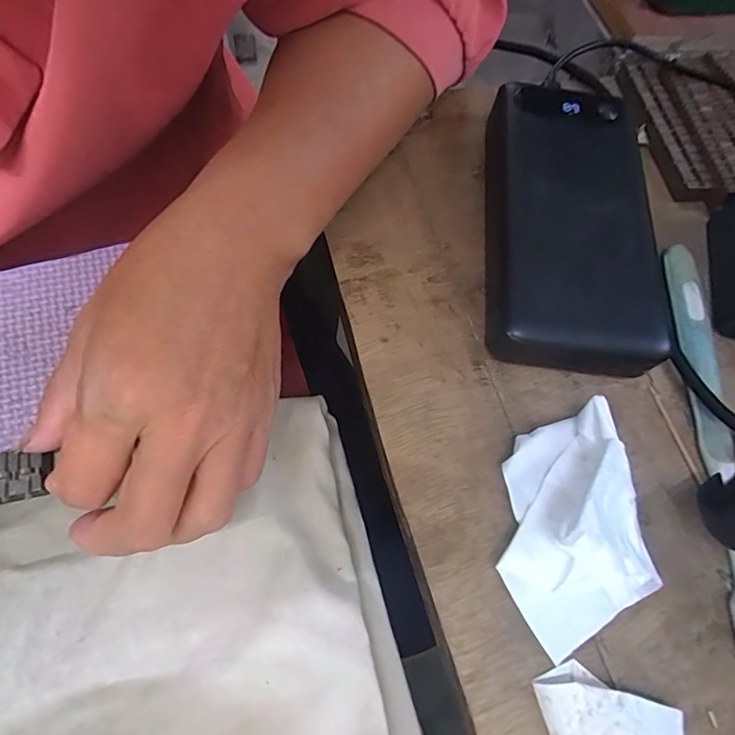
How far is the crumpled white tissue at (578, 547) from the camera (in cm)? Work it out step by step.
Opposite edges: (519, 434), (593, 636)
True size ≈ 7.6 cm
Size in pixels = √((593 - 519)² + (636 - 434)²) = 215 px
Focal length ≈ 480 px
Depth = focal length × true size / size in pixels = 480 × 7.6 / 215 = 17.0 cm
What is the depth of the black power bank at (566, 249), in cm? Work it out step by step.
Opposite edges: (579, 92), (577, 372)
True size ≈ 13.3 cm
Size in pixels = √((579 - 577)² + (372 - 92)²) = 280 px
Depth = focal length × true size / size in pixels = 480 × 13.3 / 280 = 22.8 cm
